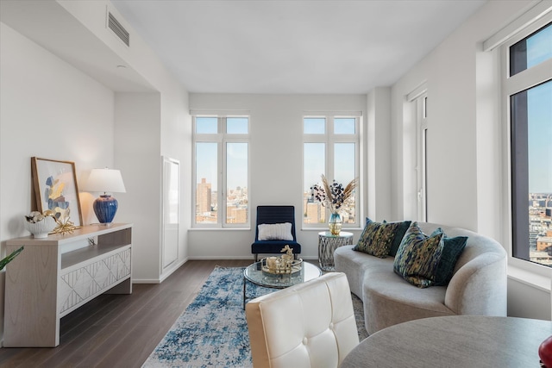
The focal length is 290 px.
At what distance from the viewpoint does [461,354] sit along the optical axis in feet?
2.72

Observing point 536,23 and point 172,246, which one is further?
point 172,246

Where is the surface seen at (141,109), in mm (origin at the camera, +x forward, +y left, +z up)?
(3760, 1724, 958)

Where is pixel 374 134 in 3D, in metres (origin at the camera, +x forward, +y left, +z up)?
(4.59, -1.54, 0.78)

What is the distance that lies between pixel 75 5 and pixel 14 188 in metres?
1.48

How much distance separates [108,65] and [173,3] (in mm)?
997

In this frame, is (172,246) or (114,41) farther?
(172,246)

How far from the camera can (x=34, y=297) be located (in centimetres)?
221

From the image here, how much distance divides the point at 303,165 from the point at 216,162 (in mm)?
1490

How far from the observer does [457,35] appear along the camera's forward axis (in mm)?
2947

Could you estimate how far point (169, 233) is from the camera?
4.05 m

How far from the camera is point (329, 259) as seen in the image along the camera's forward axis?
167 inches

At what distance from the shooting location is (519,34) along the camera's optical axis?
2402 mm

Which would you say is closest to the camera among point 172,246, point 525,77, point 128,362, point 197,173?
point 128,362

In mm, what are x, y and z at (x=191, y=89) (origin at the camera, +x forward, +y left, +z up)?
(4766, 1375, 1536)

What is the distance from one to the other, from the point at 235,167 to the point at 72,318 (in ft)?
10.1

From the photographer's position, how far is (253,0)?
2.51 m

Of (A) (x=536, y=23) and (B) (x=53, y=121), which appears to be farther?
(B) (x=53, y=121)

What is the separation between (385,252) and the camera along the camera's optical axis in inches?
124

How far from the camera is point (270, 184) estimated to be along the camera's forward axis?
4934 millimetres

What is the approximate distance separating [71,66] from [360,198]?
14.2 ft

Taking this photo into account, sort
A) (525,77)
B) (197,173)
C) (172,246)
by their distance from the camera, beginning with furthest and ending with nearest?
1. (197,173)
2. (172,246)
3. (525,77)

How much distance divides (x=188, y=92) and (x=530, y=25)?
4.33m
